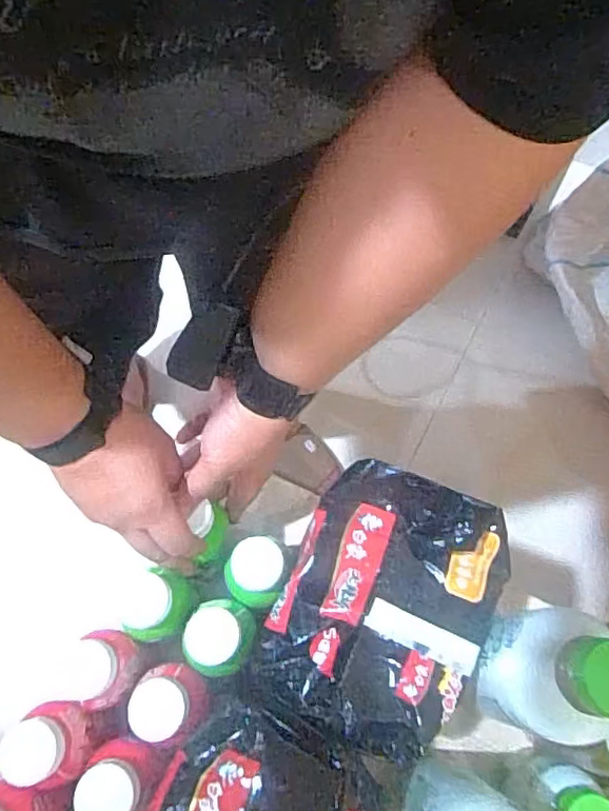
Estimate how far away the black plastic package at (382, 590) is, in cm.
43.5
